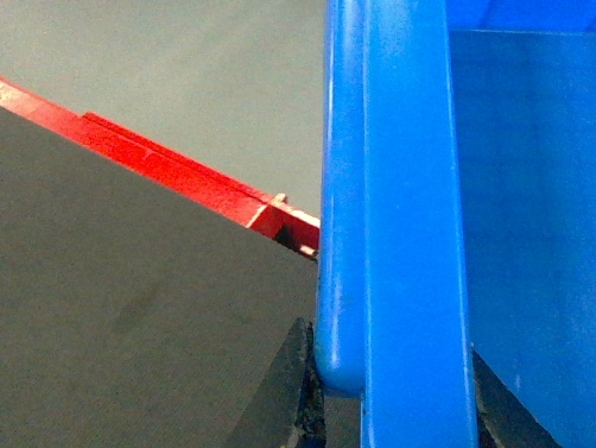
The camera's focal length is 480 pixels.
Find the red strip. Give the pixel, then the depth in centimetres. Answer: (134, 150), 47.1cm
